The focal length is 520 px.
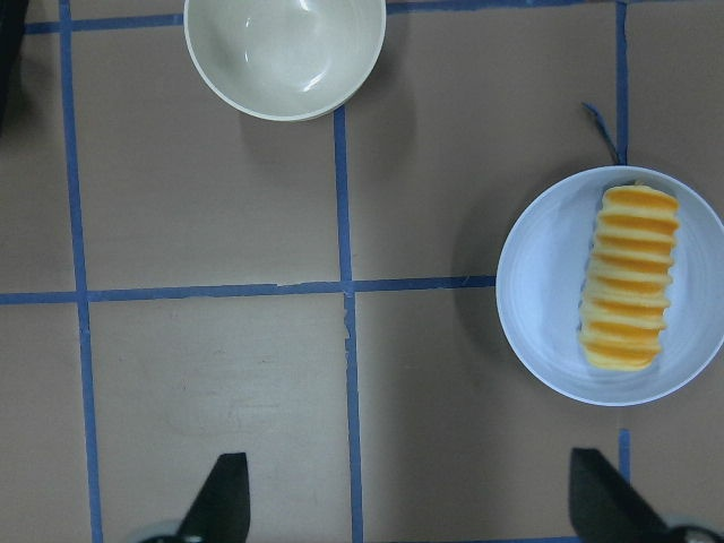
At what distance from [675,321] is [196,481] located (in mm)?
451

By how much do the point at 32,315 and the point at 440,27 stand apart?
0.446 m

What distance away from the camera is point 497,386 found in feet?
1.539

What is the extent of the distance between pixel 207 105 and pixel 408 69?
180mm

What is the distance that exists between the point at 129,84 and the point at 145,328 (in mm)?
218

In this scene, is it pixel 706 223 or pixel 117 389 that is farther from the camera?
pixel 117 389

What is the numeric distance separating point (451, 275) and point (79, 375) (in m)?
0.349

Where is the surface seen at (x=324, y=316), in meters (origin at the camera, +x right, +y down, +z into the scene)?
(-0.037, 0.038, 0.470)

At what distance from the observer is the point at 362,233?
46.5 cm

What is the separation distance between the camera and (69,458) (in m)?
0.482

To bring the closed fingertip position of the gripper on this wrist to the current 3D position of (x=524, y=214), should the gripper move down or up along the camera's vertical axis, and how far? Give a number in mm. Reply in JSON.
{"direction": "up", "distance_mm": 106}

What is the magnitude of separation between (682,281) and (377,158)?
0.286m

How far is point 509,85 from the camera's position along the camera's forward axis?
0.455 metres

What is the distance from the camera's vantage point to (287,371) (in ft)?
1.552

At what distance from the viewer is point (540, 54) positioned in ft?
1.485

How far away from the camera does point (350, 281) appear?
1.534ft

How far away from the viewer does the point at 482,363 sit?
468 millimetres

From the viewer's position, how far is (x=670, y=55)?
45.0 centimetres

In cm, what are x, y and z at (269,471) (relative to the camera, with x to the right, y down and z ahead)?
(-8.7, 18.0, 47.8)

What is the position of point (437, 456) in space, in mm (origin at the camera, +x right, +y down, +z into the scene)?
(65, 165, 474)

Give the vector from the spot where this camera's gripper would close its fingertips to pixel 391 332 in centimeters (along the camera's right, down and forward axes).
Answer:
(1.2, -0.5, 30.9)

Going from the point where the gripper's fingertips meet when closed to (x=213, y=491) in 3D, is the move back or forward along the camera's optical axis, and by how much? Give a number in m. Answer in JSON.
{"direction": "back", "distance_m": 0.037}

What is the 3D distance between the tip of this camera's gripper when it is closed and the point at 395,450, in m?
0.331
